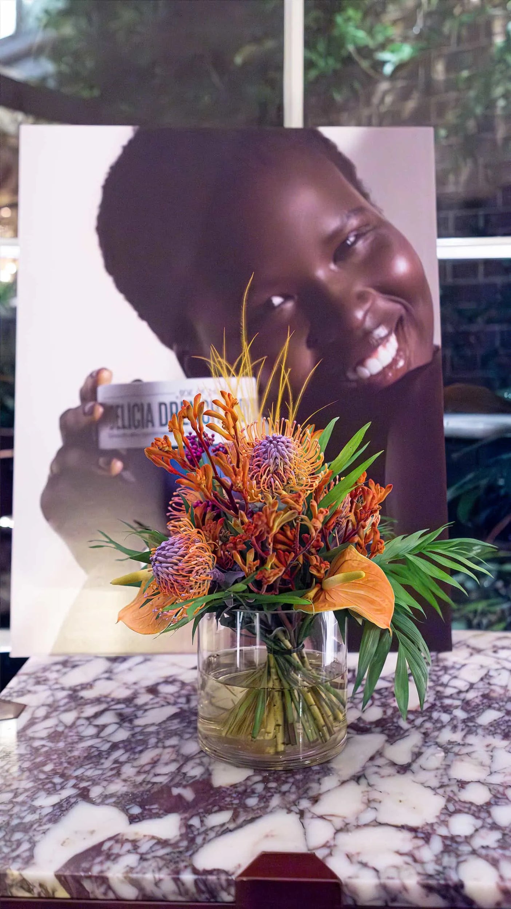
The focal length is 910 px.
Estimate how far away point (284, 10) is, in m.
1.510
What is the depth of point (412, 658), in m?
1.057
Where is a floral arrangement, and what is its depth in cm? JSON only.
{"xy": [287, 561], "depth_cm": 99.7}
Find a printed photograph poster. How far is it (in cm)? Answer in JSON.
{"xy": [183, 296], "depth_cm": 143.4}
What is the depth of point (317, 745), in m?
1.072
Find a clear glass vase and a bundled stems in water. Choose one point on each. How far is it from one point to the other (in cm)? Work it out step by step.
Clear glass vase: pixel (271, 687), depth ≈ 105.3 cm
Bundled stems in water: pixel (285, 695), depth ≈ 105.3 cm
Offset across the image ≈ 1.9 cm
Depth offset = 105.3 − 105.3 = 0.0 cm
Distance = √(offset across the image² + depth offset²) = √(1.9² + 0.0²) = 1.9 cm
